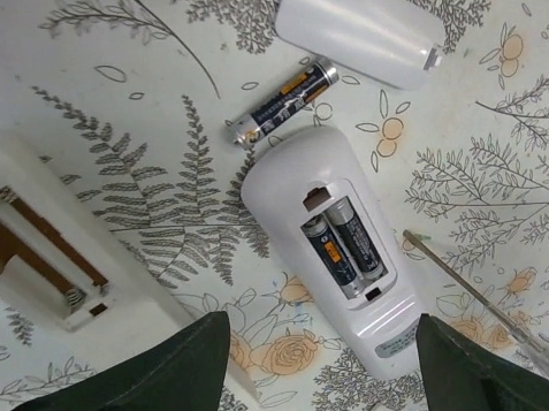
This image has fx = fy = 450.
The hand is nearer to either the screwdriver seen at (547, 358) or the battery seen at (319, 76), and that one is the battery.
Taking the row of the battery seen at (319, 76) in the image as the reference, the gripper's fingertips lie below it.
